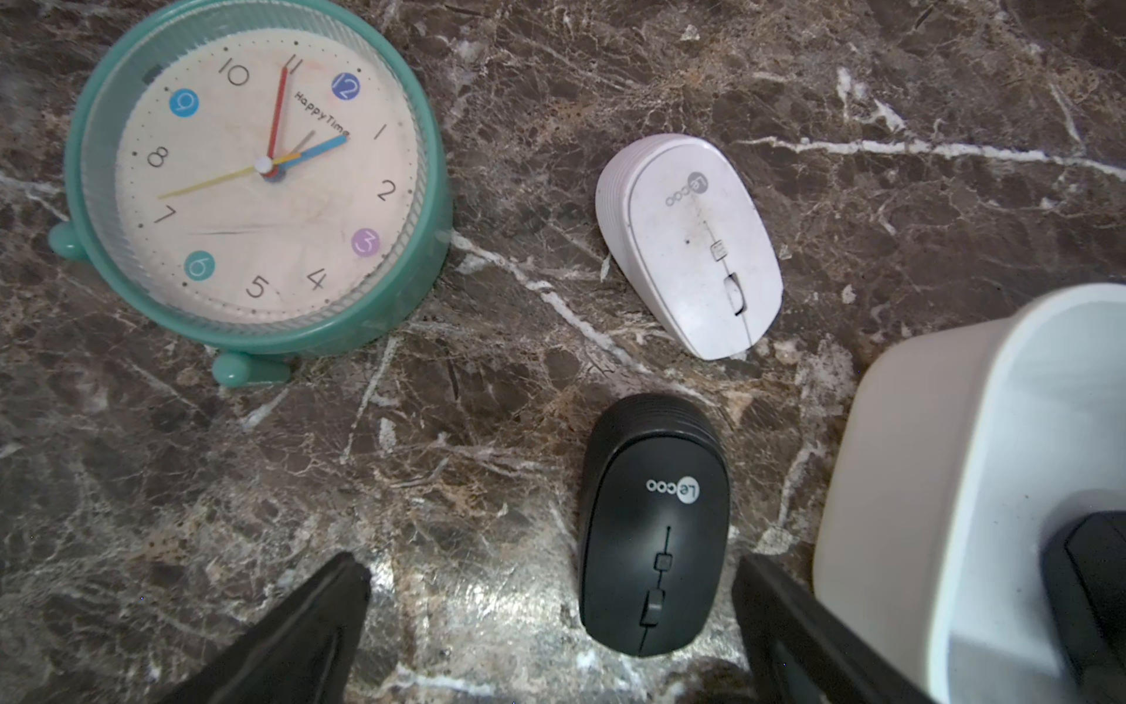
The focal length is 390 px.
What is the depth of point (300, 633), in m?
0.072
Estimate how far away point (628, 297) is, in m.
0.184
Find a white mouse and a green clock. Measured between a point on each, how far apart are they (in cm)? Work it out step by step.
White mouse: pixel (692, 245), depth ≈ 15.8 cm
Green clock: pixel (256, 178), depth ≈ 14.5 cm
Offset in the image plane ≈ 16.6 cm
Depth offset = 15.8 − 14.5 = 1.3 cm
Total distance = √(offset in the image plane² + depth offset²) = √(16.6² + 1.3²) = 16.7 cm
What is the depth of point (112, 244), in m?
0.131
